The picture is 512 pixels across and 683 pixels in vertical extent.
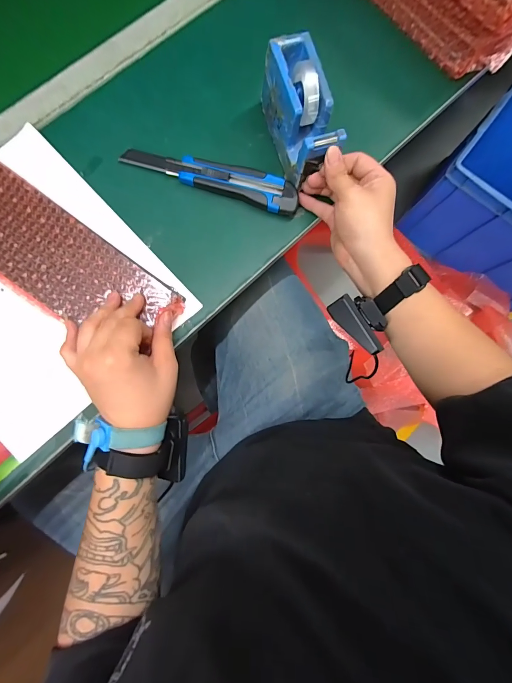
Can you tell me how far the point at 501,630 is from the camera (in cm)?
12.9

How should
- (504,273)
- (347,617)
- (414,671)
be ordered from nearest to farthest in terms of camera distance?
(414,671)
(347,617)
(504,273)

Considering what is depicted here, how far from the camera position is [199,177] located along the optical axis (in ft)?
1.25

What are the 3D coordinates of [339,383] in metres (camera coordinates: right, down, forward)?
(0.119, 0.060, 0.461)

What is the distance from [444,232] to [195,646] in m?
1.21

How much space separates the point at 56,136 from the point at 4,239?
0.15m

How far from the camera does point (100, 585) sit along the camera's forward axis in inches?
11.76

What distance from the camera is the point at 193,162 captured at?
38.3cm

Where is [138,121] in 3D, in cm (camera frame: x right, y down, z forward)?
(-14.4, -26.8, 39.3)

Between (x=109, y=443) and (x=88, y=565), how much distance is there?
120 millimetres

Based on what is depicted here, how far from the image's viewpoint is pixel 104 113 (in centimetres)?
39.3

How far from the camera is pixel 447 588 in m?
0.15

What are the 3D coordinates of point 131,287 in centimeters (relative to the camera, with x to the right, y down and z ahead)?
(-13.3, -5.8, 34.7)

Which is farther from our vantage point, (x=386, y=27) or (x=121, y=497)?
(x=386, y=27)

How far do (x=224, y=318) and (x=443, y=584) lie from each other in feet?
1.35

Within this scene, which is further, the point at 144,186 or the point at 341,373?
the point at 341,373

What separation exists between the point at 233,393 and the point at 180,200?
28.8 cm

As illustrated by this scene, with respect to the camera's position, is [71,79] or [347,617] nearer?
[347,617]

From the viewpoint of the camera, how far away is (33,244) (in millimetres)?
344

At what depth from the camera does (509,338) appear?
40.03 inches

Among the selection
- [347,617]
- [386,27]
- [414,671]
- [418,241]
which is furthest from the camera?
[418,241]

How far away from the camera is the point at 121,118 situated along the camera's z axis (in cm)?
39.3

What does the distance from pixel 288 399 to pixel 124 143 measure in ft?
1.26
